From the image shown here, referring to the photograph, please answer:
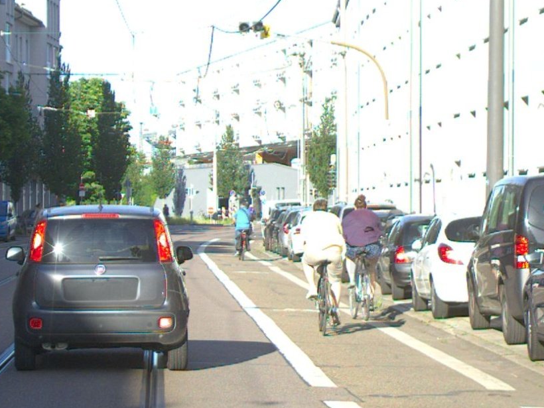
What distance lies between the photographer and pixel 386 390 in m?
19.3

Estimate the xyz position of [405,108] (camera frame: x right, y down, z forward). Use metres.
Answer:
(4.52, -3.21, 77.40)

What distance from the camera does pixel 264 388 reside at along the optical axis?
61.7 feet

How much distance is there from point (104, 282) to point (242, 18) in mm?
36130

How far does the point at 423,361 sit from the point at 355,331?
4.97 metres

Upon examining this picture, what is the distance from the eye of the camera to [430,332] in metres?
28.0

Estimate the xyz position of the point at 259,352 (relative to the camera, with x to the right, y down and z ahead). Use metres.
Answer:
(-0.13, 1.52, 23.39)

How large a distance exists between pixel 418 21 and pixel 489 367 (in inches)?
1965

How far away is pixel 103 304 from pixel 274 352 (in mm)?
3835

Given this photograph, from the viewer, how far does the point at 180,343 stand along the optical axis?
20.4m

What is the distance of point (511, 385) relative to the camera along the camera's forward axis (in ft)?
65.7

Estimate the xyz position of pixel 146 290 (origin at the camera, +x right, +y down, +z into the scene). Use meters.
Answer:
(-1.11, 0.76, 20.21)

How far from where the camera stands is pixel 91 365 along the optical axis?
69.1 ft

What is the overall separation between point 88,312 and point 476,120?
128 ft

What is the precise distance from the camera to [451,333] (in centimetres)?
2769

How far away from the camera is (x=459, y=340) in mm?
26477

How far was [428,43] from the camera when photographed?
69183 millimetres
